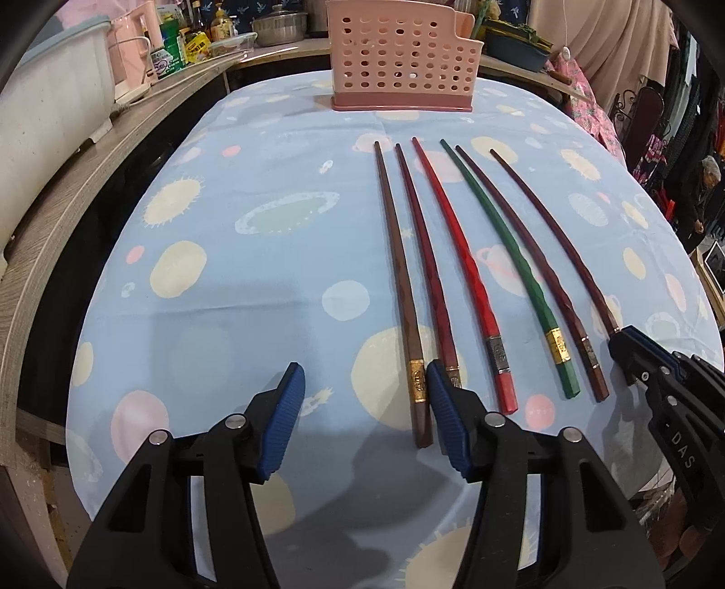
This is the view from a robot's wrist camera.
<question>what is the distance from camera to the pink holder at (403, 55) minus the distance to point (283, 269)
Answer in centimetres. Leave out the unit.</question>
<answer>6.7</answer>
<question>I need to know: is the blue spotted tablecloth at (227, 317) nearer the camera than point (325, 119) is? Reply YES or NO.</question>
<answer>YES</answer>
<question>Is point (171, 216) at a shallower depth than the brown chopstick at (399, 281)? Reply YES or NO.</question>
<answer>NO</answer>
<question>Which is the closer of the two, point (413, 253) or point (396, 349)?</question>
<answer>point (396, 349)</answer>
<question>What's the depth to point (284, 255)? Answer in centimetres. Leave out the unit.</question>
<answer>16.1</answer>
